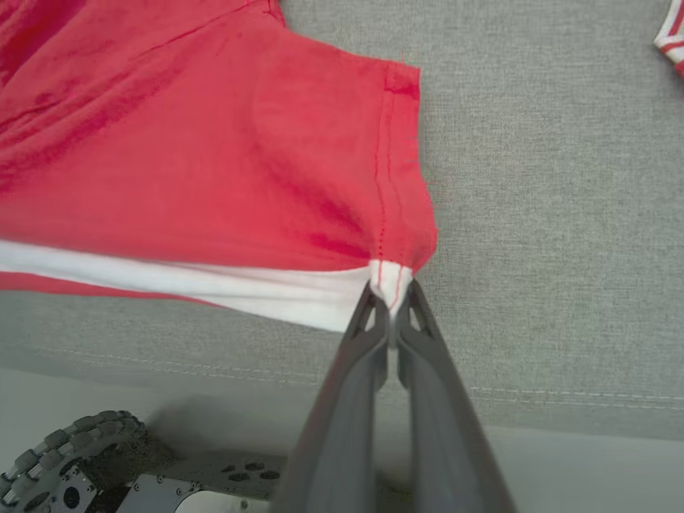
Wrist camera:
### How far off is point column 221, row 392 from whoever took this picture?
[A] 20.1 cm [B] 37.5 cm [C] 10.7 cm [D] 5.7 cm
A

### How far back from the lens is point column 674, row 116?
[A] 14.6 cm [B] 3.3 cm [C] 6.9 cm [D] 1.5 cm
A

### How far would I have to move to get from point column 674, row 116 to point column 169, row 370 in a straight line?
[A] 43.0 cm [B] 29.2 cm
B

